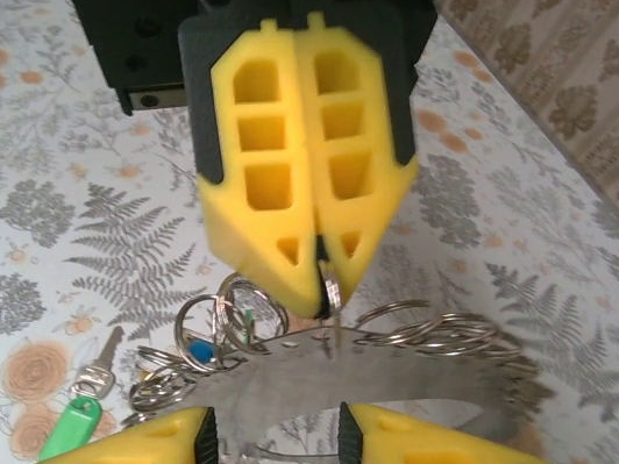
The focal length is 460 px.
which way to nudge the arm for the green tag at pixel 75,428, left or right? Left
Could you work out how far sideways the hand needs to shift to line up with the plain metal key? Left by 12.0 centimeters
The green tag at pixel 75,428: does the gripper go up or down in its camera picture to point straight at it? Down
